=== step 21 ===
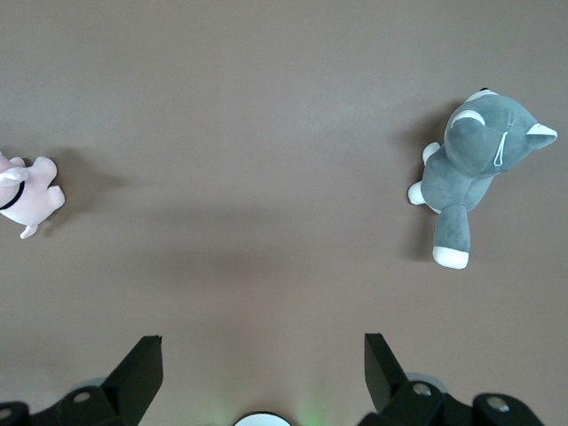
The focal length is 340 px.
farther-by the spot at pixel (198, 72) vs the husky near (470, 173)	9.0 cm
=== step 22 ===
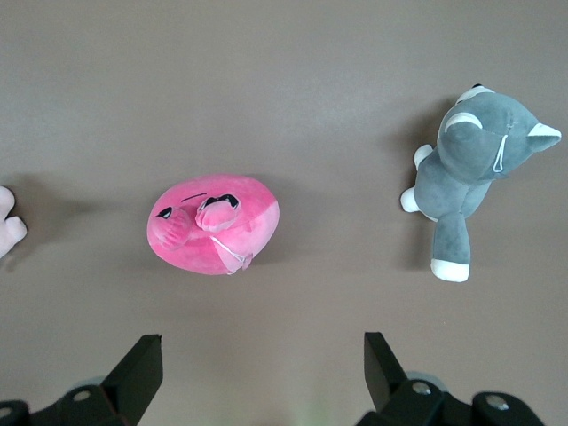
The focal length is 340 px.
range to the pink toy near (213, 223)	38.5 cm
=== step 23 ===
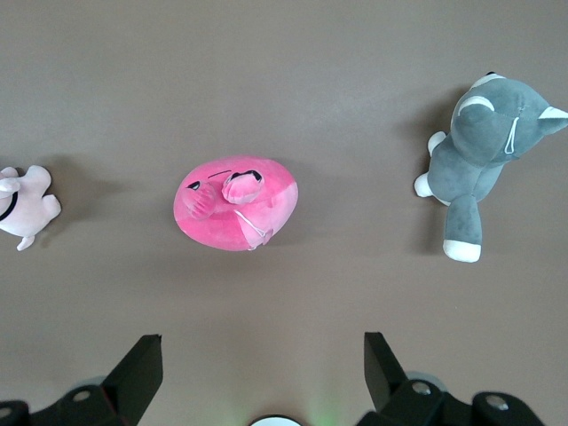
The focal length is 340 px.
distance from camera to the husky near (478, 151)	46.6 cm
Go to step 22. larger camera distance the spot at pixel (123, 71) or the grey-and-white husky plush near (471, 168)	the spot at pixel (123, 71)
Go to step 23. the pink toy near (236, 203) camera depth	42.6 cm
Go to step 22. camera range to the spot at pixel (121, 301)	60.7 cm
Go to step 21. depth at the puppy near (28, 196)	56.7 cm
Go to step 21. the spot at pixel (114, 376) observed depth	11.6 cm
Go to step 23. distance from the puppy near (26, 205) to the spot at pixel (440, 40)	72.8 cm
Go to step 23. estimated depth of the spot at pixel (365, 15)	54.9 cm
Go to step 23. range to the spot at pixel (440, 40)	55.4 cm
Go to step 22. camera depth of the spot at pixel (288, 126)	55.2 cm
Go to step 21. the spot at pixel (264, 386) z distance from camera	69.7 cm
